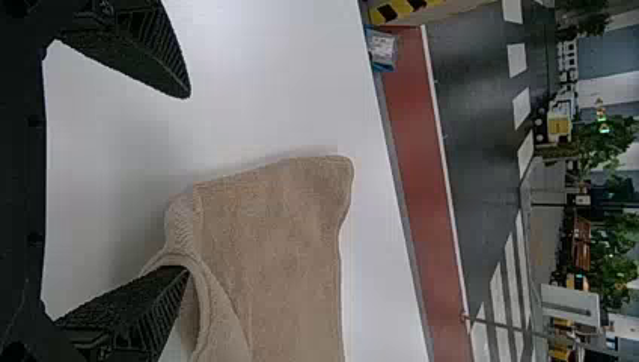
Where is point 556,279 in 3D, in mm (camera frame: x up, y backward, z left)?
(-2500, -8066, -5921)

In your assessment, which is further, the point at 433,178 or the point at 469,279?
the point at 469,279

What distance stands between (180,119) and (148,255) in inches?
5.00

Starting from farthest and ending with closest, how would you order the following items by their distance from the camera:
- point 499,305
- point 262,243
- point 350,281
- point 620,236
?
1. point 620,236
2. point 499,305
3. point 350,281
4. point 262,243

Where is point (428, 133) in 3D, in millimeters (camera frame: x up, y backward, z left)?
(394, -2785, -931)

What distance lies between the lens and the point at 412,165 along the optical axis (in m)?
2.500

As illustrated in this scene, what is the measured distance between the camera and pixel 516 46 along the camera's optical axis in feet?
20.169

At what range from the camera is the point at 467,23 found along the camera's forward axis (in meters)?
3.816

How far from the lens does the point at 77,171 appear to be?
0.810 ft

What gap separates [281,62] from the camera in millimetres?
405

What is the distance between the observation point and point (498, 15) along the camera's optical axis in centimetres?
504.9

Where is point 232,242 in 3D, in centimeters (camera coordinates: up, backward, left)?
(-6.2, -32.7, 8.7)

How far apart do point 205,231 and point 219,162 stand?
0.074 metres

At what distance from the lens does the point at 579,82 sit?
38.939 feet

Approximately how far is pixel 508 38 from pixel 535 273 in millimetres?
4667

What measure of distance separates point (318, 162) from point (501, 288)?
5167 millimetres

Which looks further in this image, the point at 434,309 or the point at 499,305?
the point at 499,305

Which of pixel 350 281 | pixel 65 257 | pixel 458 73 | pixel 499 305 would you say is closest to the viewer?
pixel 65 257

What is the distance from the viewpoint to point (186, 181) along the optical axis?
1.020 feet

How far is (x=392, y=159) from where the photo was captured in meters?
2.261

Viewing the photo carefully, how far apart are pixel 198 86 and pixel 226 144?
6.3 centimetres

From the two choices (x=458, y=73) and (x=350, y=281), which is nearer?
(x=350, y=281)

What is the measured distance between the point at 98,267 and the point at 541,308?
313.22 inches
